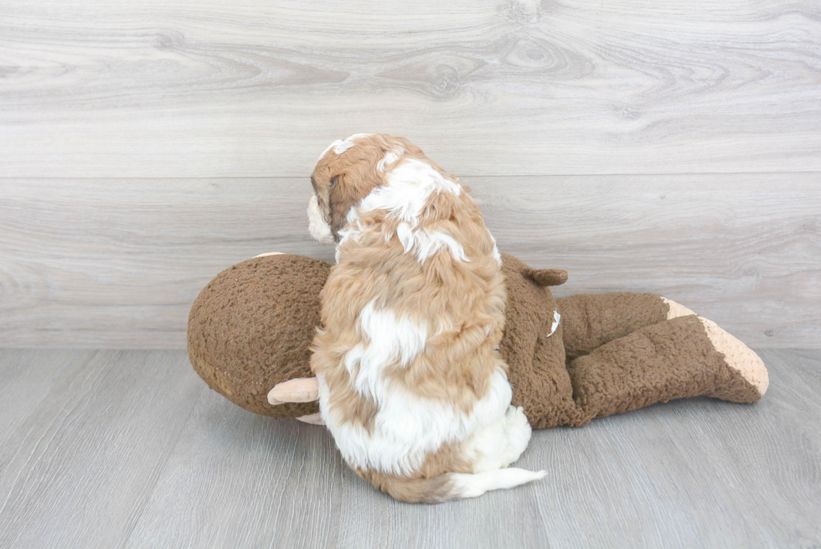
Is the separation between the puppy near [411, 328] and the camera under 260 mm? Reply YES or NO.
NO
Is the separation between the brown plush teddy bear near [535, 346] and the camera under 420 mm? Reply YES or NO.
NO
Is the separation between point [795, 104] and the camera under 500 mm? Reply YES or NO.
NO
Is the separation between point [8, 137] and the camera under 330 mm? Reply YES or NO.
NO
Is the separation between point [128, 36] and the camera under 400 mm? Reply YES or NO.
NO
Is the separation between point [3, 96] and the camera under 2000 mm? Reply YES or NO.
YES
